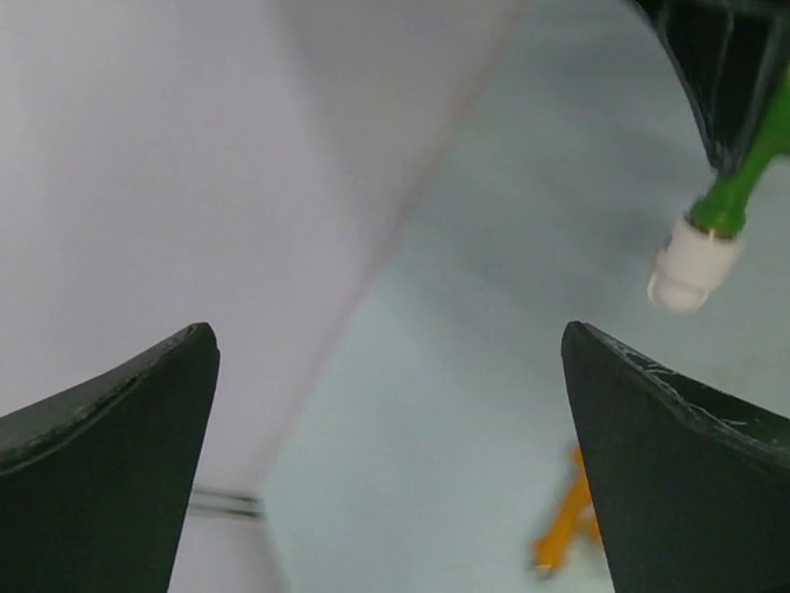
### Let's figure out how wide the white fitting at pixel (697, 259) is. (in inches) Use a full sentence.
The span of the white fitting at pixel (697, 259) from edge to edge is 1.4 in.

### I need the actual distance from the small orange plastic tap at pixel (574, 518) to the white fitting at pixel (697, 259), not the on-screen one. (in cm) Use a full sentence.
The estimated distance from the white fitting at pixel (697, 259) to the small orange plastic tap at pixel (574, 518) is 27.3 cm.

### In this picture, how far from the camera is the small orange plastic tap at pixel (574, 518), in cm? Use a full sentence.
Looking through the camera, the small orange plastic tap at pixel (574, 518) is about 48.4 cm away.

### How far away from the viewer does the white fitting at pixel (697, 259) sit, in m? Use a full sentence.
Relative to the camera, the white fitting at pixel (697, 259) sits at a depth of 0.311 m.

